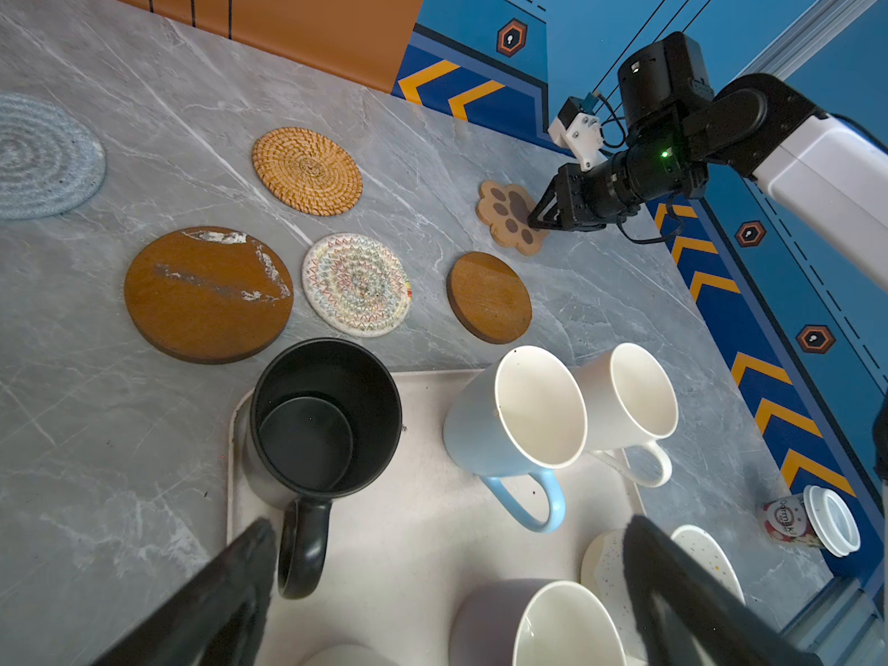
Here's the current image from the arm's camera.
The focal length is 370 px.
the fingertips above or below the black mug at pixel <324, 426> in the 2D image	below
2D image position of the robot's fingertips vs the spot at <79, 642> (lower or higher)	higher
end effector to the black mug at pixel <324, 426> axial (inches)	6.4
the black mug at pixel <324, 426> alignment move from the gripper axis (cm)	left 9.5, down 10.4
